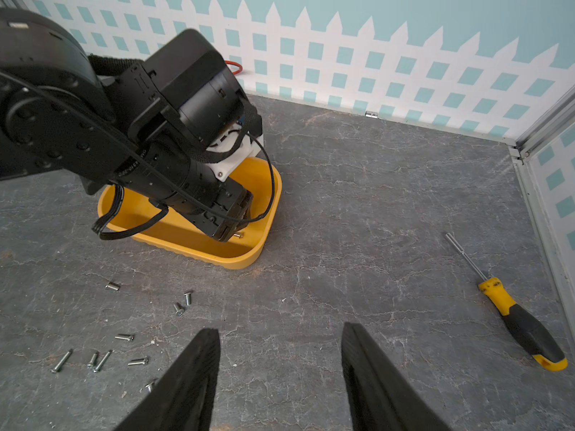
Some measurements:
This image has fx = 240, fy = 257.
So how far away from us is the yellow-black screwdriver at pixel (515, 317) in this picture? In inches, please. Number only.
13
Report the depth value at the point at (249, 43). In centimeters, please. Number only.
52
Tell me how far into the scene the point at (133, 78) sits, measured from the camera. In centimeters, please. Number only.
18
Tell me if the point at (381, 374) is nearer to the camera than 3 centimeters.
no
